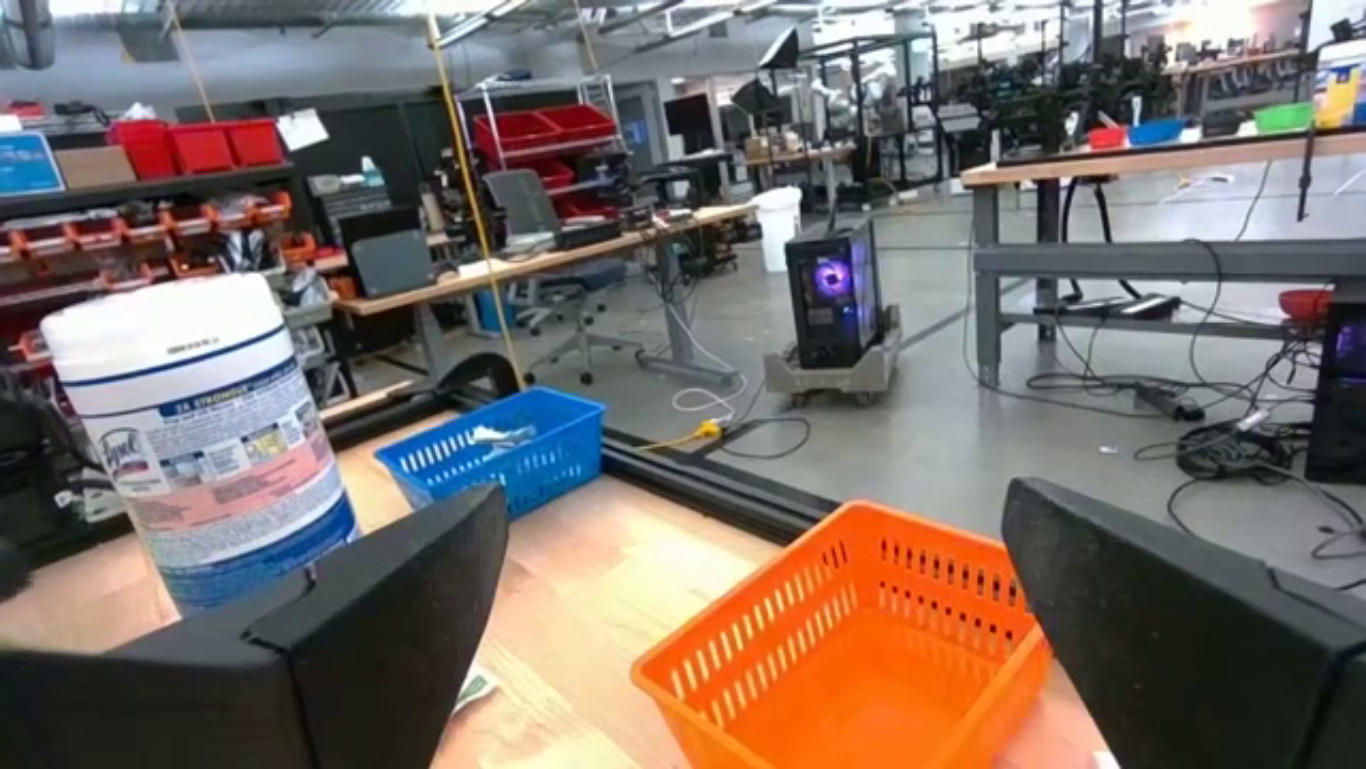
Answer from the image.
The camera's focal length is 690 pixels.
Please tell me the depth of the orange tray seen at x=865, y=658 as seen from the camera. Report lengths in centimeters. That's 32 cm.
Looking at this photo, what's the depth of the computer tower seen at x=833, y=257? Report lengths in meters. 2.37 m or so.
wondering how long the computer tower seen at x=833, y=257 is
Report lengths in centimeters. It's 48 cm long.
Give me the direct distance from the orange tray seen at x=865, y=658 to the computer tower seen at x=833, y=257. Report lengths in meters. Somewhere around 2.17 m.
